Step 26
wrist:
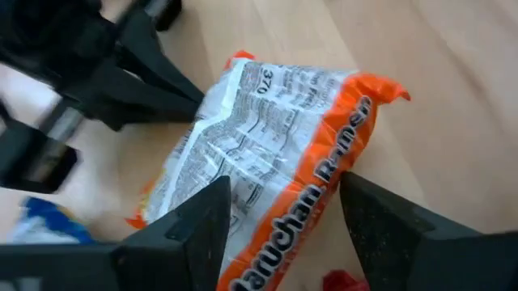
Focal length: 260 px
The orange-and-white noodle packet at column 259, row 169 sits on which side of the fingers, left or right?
left
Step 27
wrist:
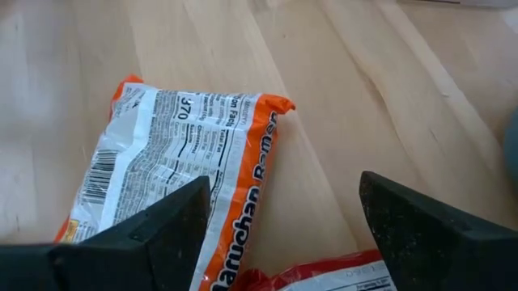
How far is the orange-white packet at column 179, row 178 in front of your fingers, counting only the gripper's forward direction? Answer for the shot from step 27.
2.2 cm
